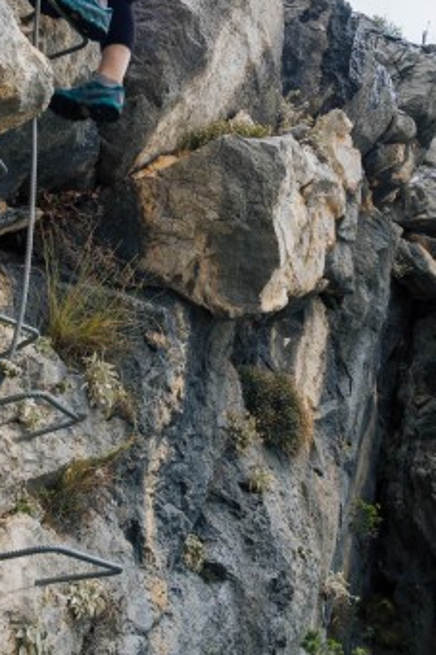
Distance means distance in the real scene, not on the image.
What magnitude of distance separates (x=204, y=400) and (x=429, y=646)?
757 cm

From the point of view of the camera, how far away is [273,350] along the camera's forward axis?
9.33 m

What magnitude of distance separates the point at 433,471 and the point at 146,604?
8365 millimetres

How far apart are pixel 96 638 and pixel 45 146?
127 inches

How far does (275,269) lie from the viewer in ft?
23.8

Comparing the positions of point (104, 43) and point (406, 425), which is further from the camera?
point (406, 425)

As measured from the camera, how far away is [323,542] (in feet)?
31.4

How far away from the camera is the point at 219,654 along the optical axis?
672cm

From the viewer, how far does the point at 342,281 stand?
1038cm

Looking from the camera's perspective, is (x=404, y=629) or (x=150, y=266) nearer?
(x=150, y=266)

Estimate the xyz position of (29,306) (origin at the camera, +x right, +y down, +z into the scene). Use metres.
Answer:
(-1.30, -0.15, 6.20)

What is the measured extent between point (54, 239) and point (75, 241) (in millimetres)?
167

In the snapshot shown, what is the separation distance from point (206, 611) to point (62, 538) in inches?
66.5

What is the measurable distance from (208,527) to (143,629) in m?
1.60

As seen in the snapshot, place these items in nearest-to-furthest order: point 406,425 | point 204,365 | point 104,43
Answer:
point 104,43
point 204,365
point 406,425

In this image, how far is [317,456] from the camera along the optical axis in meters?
10.0

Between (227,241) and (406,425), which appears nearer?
(227,241)

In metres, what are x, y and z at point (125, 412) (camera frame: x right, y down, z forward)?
(-0.64, 0.58, 6.31)

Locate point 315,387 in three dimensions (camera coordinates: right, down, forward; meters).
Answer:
(1.08, 0.65, 10.15)

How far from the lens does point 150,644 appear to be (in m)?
5.85

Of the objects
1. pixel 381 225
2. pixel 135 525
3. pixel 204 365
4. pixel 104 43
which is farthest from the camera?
pixel 381 225

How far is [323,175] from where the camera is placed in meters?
8.67

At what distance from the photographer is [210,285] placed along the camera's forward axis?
724 cm
